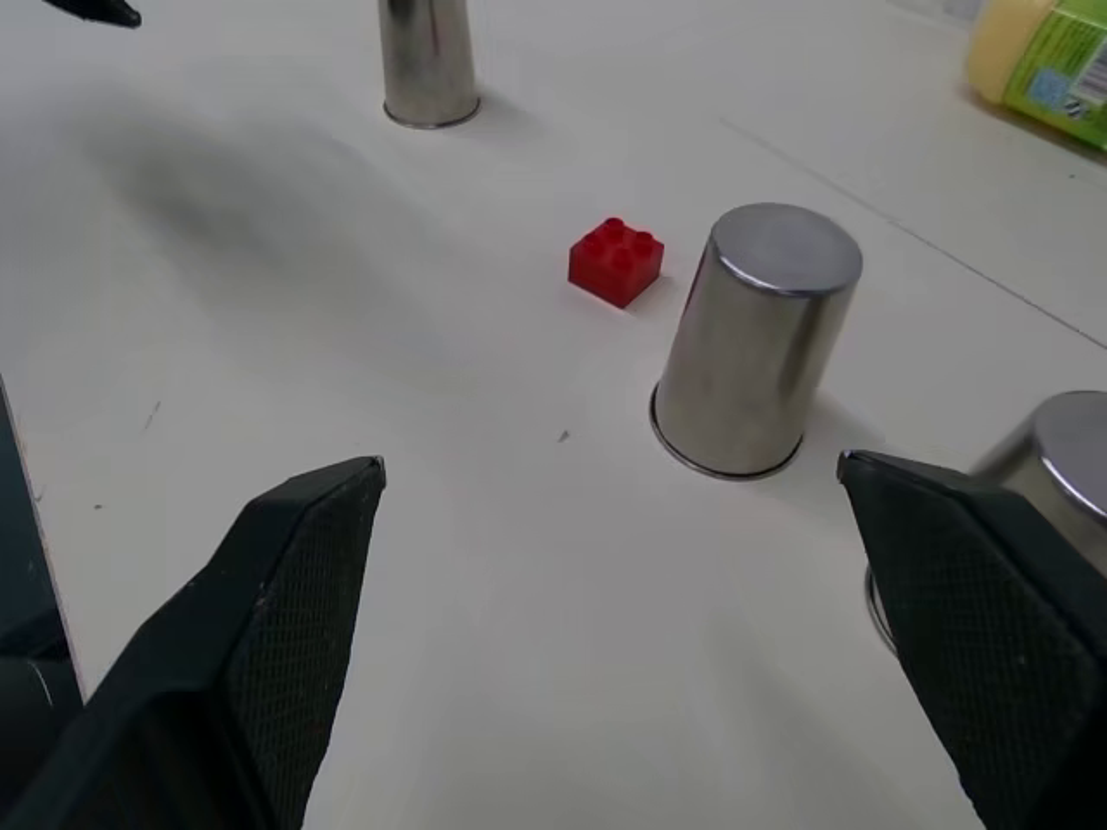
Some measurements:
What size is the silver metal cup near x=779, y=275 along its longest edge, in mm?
approximately 94 millimetres
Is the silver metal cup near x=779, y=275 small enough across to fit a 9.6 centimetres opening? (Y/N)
Y
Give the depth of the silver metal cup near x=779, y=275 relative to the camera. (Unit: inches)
approximately 7.7 inches
